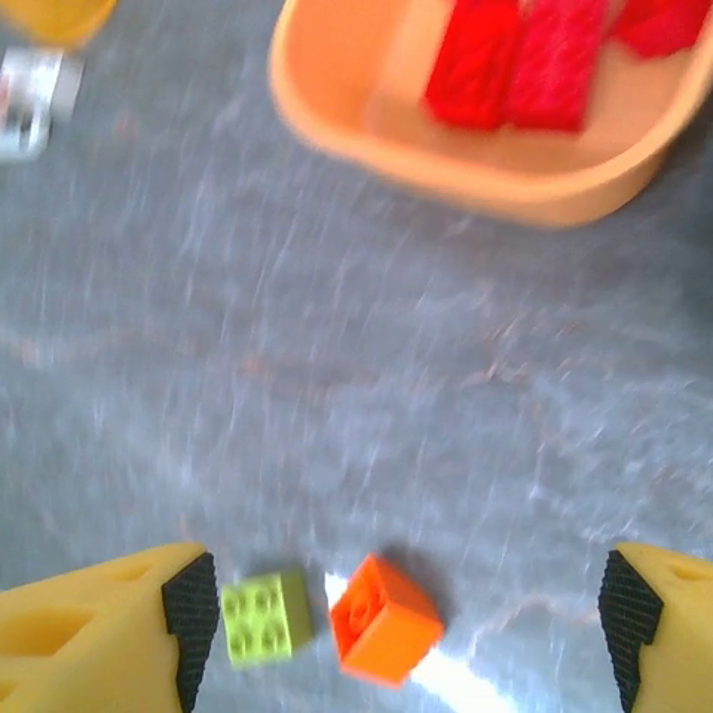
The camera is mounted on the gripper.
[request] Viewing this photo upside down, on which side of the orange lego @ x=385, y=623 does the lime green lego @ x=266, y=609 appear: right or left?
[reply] Right.
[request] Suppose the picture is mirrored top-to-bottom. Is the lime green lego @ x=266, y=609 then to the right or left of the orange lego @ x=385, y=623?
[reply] Left.
